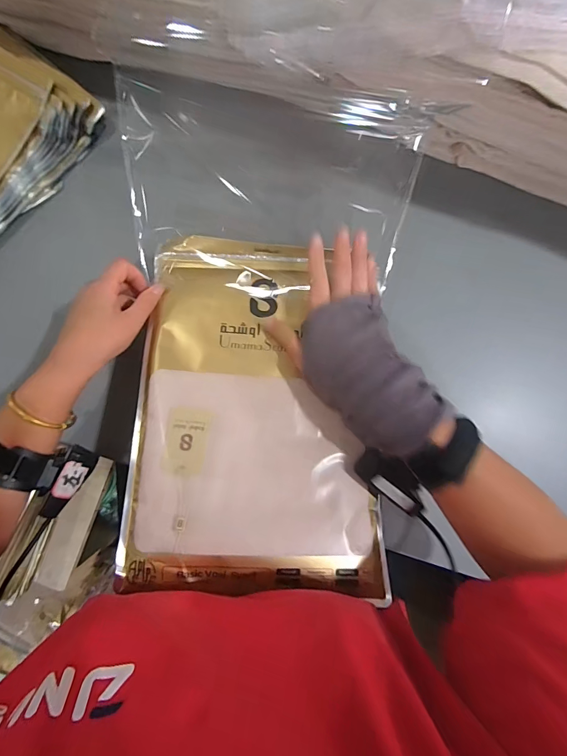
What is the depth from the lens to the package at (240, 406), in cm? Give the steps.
Opposite edges: (247, 242), (247, 593)
Actual span across the view ≈ 35.2 cm
Span in the image = 593 - 242 = 351 px
Focal length ≈ 370 px
Depth = focal length × actual span / span in the image = 370 × 35.2 / 351 = 37.1 cm
